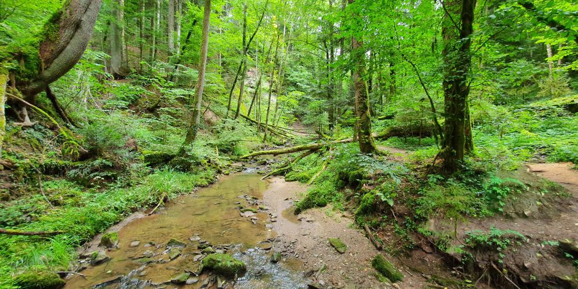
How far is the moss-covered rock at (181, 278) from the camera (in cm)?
356.7
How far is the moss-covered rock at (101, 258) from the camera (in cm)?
399.4
